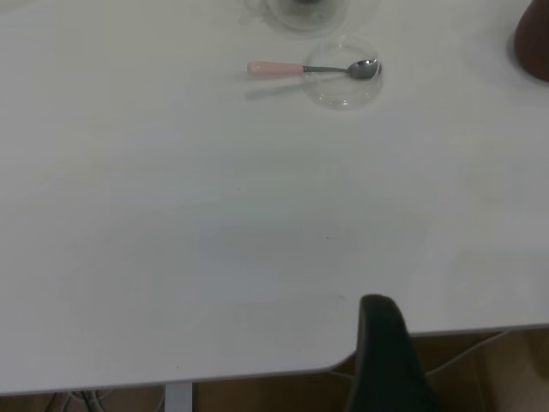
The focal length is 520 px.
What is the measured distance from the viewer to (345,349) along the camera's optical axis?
1.482ft

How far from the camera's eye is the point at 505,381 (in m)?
1.170

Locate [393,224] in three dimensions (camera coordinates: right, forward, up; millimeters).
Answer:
(107, 499, -12)

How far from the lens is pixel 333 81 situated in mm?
567

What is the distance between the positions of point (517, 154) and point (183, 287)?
35.0 centimetres

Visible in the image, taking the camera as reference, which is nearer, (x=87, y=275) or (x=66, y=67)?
(x=87, y=275)

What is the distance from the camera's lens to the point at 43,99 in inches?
22.32

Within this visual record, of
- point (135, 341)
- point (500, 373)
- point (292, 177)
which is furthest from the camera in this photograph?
point (500, 373)

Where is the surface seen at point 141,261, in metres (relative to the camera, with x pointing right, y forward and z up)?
(-0.129, 0.489, -0.046)

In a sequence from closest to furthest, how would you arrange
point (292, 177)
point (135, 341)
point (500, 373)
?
1. point (135, 341)
2. point (292, 177)
3. point (500, 373)

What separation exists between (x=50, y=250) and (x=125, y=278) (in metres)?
0.079

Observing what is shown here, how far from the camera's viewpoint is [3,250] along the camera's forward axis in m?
0.496

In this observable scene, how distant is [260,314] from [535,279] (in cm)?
24.8

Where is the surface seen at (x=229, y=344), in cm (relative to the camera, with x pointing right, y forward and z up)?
(-4.4, 45.7, -11.5)

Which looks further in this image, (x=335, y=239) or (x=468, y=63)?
(x=468, y=63)

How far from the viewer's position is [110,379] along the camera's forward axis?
447mm

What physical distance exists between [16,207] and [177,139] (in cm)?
16.7

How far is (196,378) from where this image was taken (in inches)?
17.64

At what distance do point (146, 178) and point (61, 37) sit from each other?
0.710ft

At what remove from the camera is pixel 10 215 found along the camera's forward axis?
511 mm

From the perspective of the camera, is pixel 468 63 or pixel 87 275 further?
pixel 468 63

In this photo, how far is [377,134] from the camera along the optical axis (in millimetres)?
540

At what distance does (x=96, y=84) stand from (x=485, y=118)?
1.356 ft
